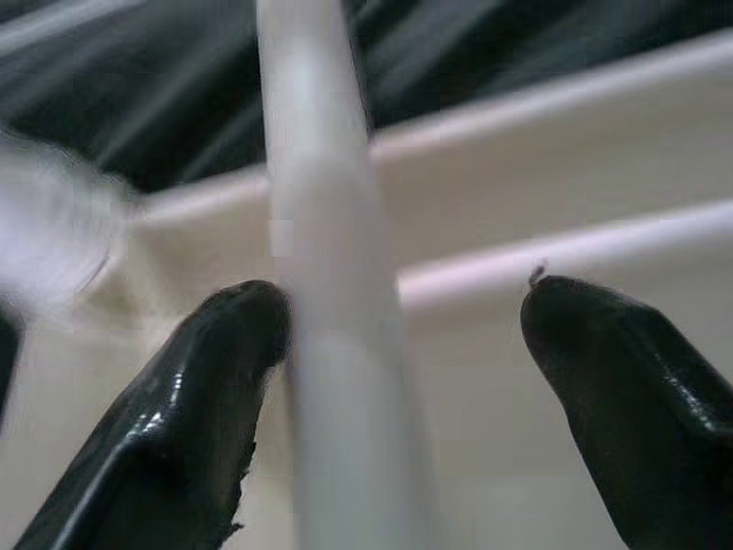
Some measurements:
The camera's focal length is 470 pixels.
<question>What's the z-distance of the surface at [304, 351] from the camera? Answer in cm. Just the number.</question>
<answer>9.5</answer>
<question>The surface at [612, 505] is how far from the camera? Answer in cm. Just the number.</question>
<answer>7.3</answer>
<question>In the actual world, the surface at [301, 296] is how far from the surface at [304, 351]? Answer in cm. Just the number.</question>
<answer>1.2</answer>
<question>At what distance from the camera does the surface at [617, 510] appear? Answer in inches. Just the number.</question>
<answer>2.8</answer>
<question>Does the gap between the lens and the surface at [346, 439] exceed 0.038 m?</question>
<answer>Yes.</answer>
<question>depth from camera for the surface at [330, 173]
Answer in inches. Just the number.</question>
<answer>4.4</answer>
